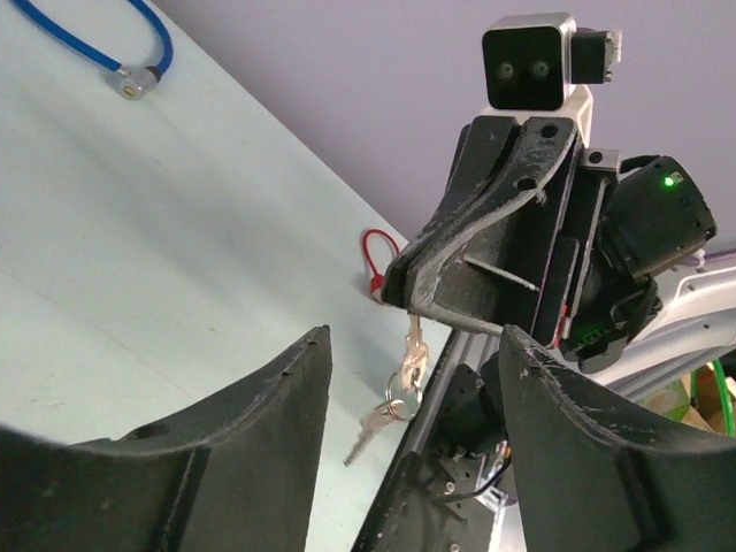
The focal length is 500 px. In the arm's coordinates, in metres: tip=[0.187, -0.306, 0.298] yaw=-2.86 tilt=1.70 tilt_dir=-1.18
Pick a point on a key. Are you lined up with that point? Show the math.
Key: at (418, 351)
Spot straight below the gripper: below the picture
Gap right in the picture ≈ 0.015 m
Gap up in the picture ≈ 0.016 m
Picture right, in the arm's axes = (cos(yaw), sin(yaw)) = (cos(-2.86), sin(-2.86)) = (-0.961, -0.278)
Picture up, in the arm's axes = (-sin(yaw), cos(yaw)) = (0.278, -0.961)
Move = gap right × picture right + gap up × picture up = 0.015 × (-0.961, -0.278) + 0.016 × (0.278, -0.961) = (-0.010, -0.020) m
New position = tip + move = (0.187, -0.306) + (-0.010, -0.020) = (0.177, -0.326) m
Length of the move = √((-0.010)² + (-0.020)²) = 0.022 m
Lined up (within 0.02 m)? 0.022 ≥ 0.02, so no
